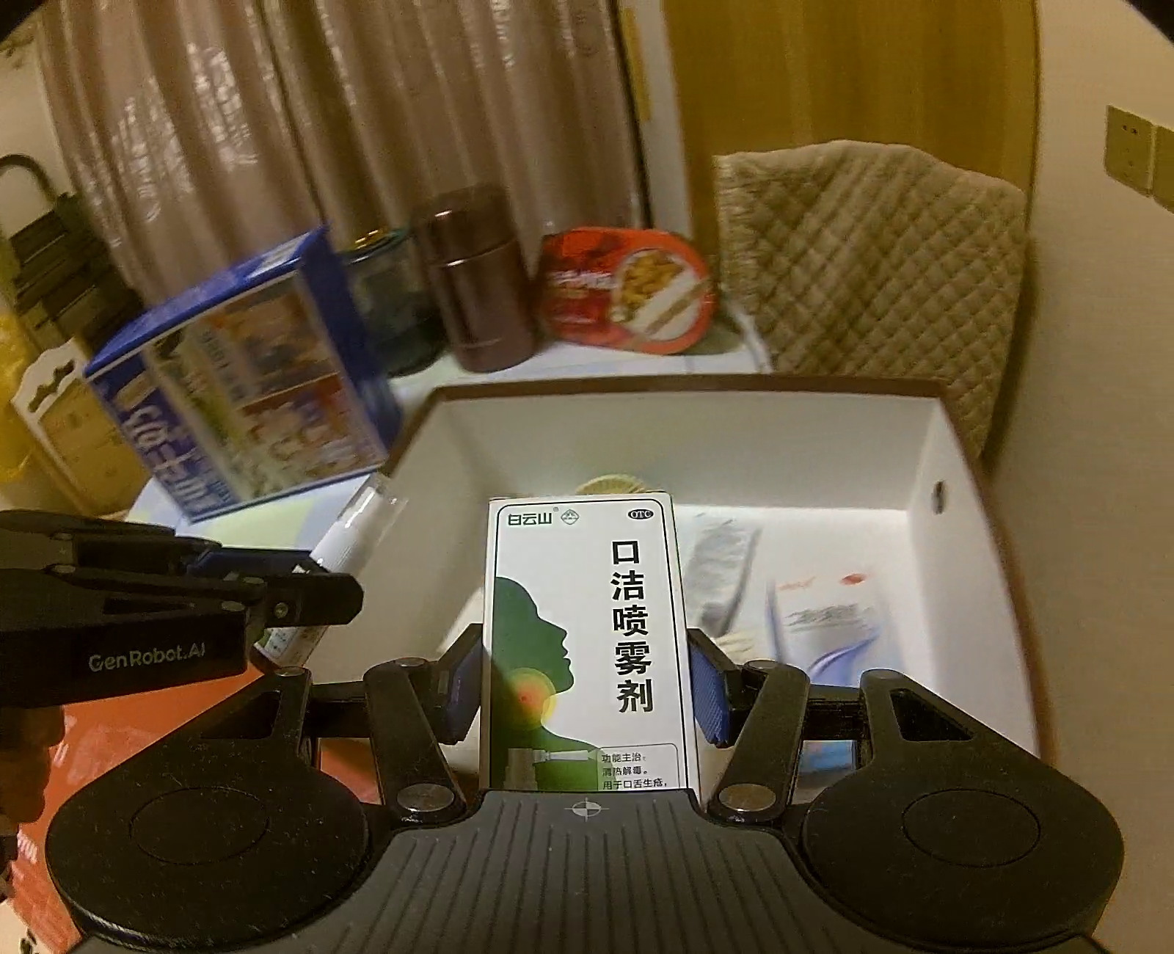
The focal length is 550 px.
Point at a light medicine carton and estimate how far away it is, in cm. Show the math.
Position in the image: (588, 638)
Opposite edges: (482, 641), (687, 644)
Apparent span = √((687 - 482)² + (644 - 641)²) = 205 px
True span ≈ 4.8 cm
Distance from the camera = focal length · true span / apparent span = 550 · 4.8 / 205 = 12.9 cm
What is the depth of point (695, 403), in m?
0.33
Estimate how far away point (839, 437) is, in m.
0.33
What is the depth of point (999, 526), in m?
0.21
